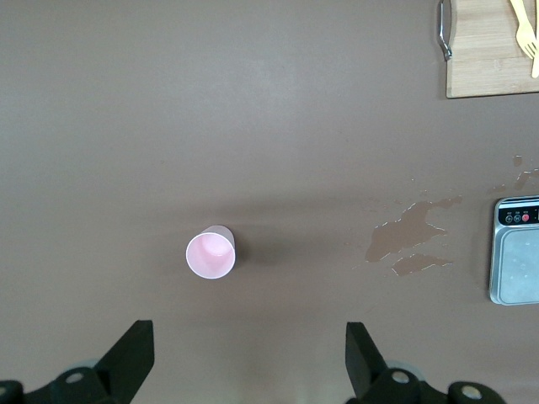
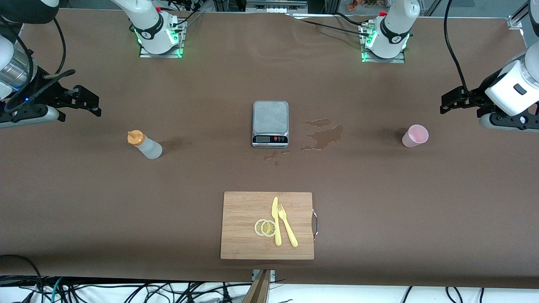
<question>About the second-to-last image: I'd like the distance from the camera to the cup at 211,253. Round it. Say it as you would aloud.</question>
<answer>fifty-eight centimetres</answer>
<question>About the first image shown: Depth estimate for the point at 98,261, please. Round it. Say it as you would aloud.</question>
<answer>fifty-nine centimetres</answer>
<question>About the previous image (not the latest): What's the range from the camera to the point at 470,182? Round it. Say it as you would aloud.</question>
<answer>fifty-seven centimetres</answer>
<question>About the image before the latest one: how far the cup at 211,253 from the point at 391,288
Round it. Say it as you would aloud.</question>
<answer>thirty-four centimetres</answer>
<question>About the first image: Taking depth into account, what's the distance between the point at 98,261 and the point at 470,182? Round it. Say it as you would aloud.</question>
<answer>sixty-eight centimetres</answer>
